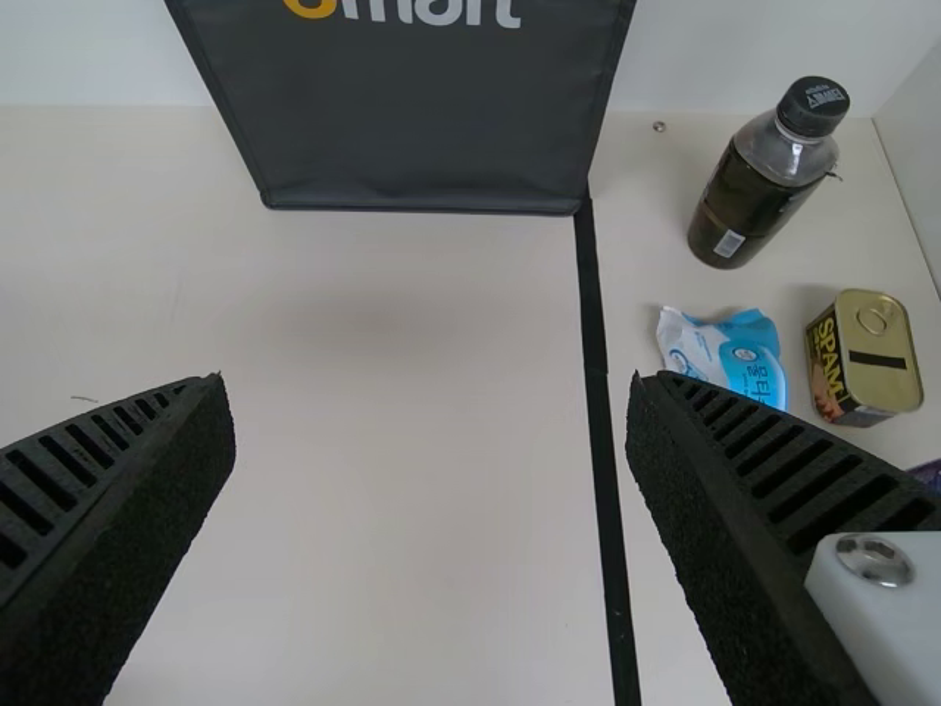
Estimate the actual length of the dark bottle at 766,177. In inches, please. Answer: Approximately 6.7 inches.
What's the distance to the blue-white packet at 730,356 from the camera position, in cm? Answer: Approximately 42.9 centimeters.
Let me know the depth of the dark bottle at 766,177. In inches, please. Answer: Approximately 16.8 inches.
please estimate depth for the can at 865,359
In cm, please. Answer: Approximately 44.2 centimeters.
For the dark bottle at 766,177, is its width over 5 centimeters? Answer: Yes.
